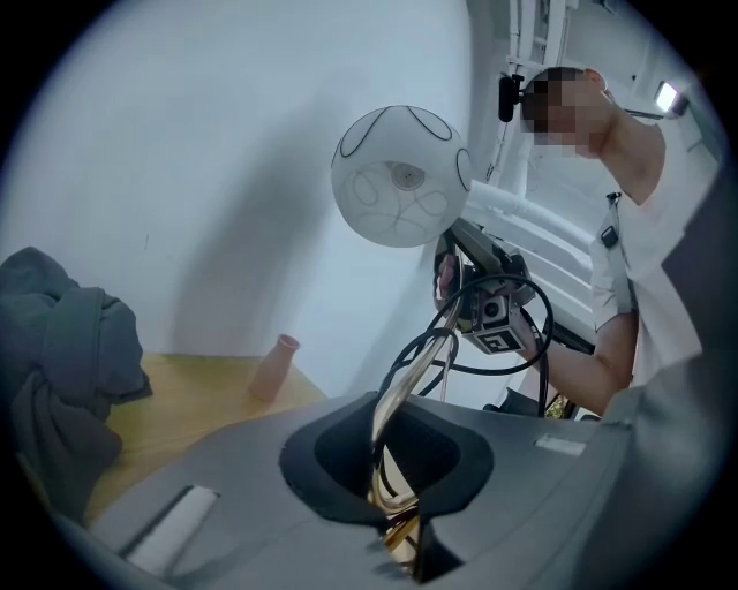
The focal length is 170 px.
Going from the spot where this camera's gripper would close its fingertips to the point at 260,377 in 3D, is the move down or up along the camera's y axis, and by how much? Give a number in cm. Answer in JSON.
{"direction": "down", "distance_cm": 10.0}

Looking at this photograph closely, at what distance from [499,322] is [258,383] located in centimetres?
39.5

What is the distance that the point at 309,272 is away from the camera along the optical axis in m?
0.431

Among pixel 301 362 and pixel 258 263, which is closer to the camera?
pixel 258 263

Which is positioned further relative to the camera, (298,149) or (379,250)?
(379,250)

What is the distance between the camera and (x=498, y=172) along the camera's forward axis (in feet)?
3.857

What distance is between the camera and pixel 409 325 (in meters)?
1.253

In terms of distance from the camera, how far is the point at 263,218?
0.874 feet

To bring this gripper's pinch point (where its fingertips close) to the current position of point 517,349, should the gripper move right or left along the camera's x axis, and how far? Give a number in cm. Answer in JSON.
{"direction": "right", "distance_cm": 18.0}

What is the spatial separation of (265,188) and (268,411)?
0.395 meters

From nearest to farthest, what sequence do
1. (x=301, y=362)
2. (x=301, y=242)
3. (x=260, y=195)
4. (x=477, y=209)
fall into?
(x=260, y=195) < (x=301, y=242) < (x=301, y=362) < (x=477, y=209)

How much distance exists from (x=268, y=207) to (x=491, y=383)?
151.2cm

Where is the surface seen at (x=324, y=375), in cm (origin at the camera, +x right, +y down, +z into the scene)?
(-22.7, 39.3, 79.6)

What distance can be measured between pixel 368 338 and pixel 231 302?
0.936m

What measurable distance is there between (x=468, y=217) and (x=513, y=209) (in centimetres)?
33.5

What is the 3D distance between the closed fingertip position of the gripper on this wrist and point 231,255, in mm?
305

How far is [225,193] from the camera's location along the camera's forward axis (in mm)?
192

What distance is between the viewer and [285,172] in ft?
0.838

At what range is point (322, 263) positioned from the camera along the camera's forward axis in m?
0.457

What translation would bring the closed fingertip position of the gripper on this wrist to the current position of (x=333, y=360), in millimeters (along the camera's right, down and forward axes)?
(-187, 262, 695)

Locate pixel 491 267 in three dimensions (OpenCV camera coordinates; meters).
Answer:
(0.145, -0.033, 0.184)

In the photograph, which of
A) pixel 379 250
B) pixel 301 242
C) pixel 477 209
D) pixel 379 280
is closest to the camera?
pixel 301 242

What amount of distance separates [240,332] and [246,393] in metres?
0.129

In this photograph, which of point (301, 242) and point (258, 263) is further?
point (301, 242)

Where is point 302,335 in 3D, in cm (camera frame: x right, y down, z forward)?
(-21.3, 12.8, 51.8)

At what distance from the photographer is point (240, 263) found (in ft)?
0.874

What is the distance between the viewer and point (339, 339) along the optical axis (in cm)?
76.2
